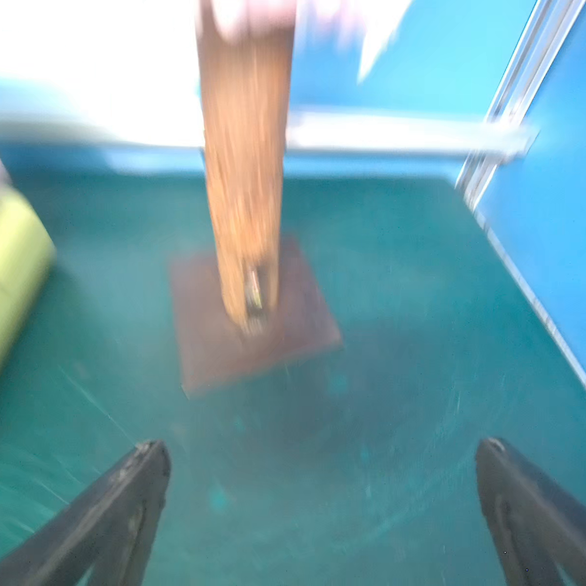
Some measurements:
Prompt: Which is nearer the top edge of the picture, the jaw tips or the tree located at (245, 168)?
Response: the tree located at (245, 168)

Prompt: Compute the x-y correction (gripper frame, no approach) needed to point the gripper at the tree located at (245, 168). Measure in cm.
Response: left 4 cm, up 6 cm

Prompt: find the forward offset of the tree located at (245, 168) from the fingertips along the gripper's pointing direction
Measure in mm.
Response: 143 mm

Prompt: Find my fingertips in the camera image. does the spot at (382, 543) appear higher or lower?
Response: lower

